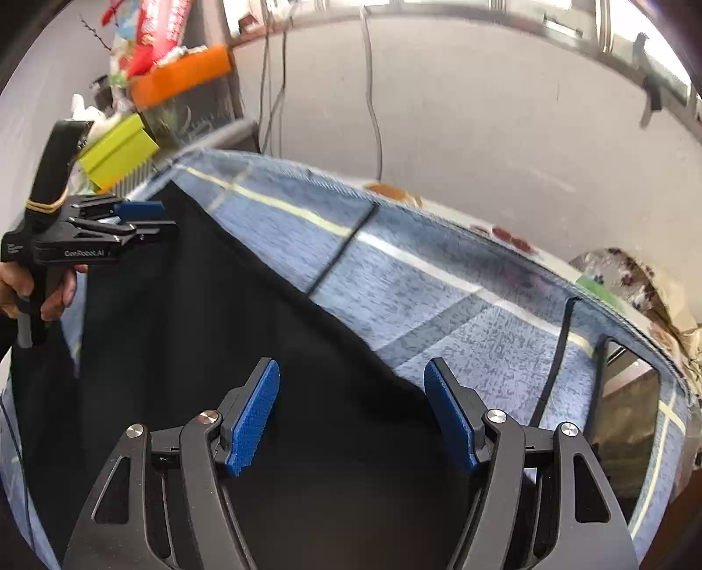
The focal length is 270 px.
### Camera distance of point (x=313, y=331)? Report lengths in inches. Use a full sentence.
Point (x=313, y=331) is at a depth of 6.2 in.

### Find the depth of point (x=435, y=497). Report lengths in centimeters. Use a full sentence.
In camera coordinates, point (x=435, y=497) has a depth of 9.7 cm.

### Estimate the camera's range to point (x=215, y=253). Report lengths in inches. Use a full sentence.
The depth of point (x=215, y=253) is 8.3 in.

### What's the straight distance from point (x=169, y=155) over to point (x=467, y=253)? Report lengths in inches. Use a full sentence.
Going straight from point (x=169, y=155) to point (x=467, y=253) covers 23.6 in.

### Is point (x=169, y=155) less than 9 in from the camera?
no

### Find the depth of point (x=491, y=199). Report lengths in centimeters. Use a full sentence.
The distance from the camera to point (x=491, y=199) is 31.9 cm.

